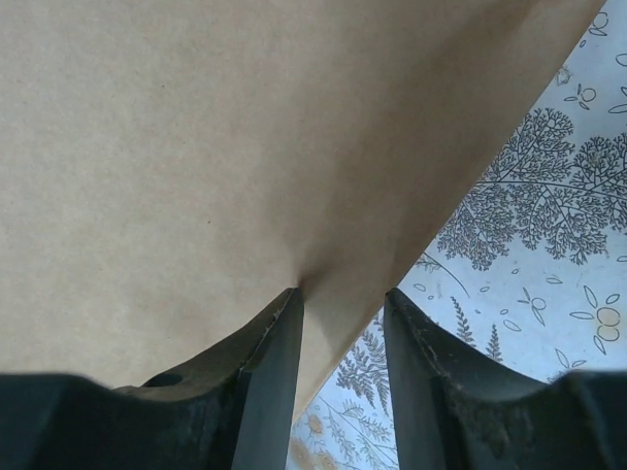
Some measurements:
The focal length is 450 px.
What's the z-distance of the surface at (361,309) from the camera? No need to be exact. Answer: About 6 inches.
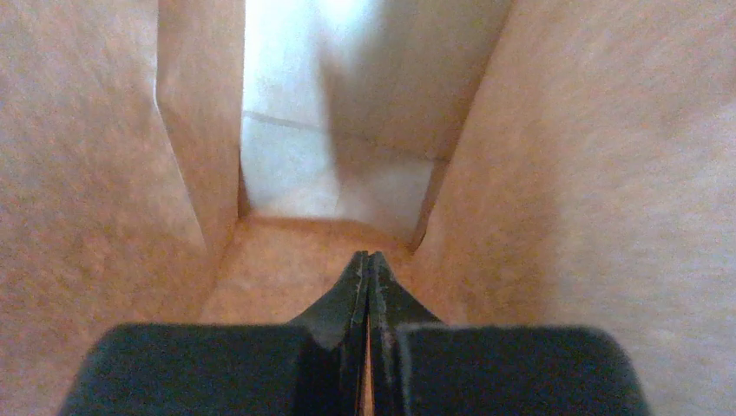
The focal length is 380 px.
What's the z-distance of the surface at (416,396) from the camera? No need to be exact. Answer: About 1 inch.
